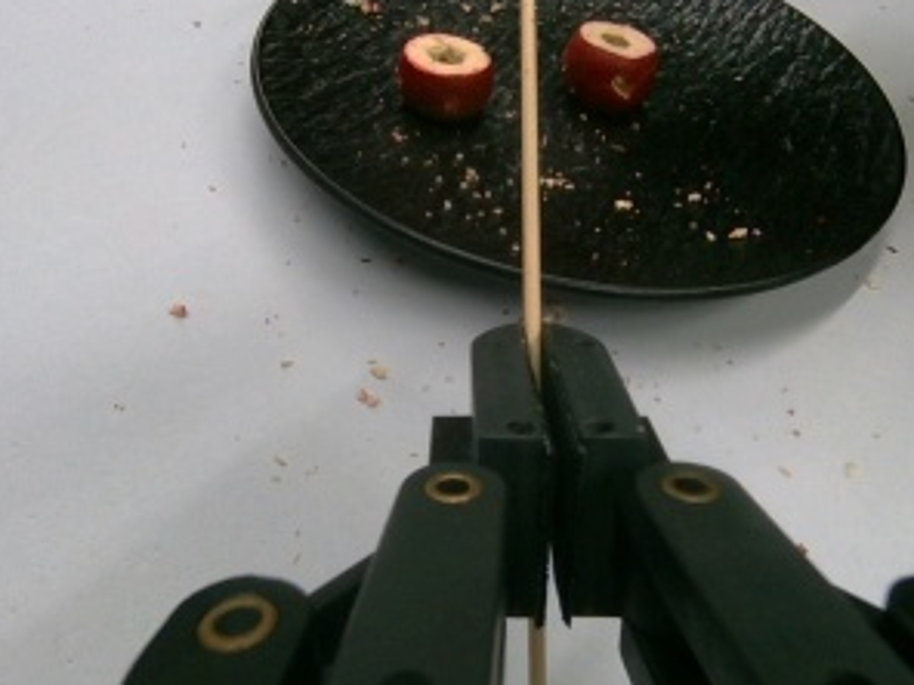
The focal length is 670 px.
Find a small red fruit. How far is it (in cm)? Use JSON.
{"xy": [446, 69], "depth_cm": 19.9}
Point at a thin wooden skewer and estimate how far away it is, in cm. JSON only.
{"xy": [532, 347], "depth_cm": 9.7}
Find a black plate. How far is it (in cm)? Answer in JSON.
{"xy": [724, 192], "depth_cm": 20.2}
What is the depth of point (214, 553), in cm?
13.4
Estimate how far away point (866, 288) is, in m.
0.199
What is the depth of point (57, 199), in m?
0.190
